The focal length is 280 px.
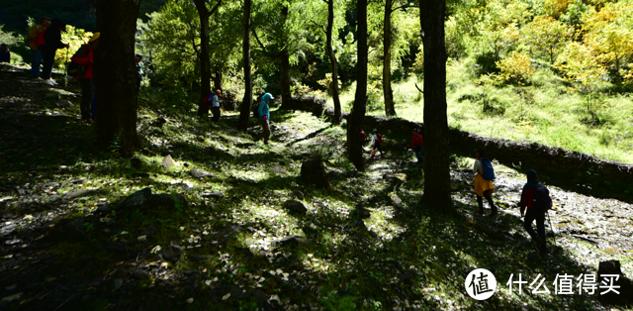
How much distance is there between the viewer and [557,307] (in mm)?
4469

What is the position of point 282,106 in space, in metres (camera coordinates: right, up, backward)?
(-3.06, 4.39, -25.27)

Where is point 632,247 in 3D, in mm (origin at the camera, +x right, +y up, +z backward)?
(7551, -2186, -6734)

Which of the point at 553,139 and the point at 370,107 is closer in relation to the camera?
the point at 553,139

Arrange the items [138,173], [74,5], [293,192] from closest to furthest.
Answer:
1. [138,173]
2. [293,192]
3. [74,5]

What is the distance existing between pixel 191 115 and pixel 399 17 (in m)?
15.2

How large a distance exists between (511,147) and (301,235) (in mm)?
12499

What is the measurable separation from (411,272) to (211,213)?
3133 mm

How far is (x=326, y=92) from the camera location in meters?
30.6

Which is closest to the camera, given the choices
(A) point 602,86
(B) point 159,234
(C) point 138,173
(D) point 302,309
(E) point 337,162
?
(D) point 302,309

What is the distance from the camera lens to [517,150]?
41.3ft

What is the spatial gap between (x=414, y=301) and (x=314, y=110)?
21.1m

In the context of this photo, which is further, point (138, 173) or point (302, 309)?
point (138, 173)

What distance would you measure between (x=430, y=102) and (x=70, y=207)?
7.29 metres

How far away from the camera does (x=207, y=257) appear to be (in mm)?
3270

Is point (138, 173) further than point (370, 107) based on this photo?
No

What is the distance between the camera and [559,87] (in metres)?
17.6

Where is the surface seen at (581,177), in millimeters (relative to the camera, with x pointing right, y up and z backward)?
(10129, -852, -10789)

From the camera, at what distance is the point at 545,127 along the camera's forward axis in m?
14.7

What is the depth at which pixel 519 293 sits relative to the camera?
457cm

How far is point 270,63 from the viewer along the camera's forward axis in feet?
78.3

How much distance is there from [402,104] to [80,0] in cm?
6994

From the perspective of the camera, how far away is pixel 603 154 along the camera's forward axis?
36.8 feet
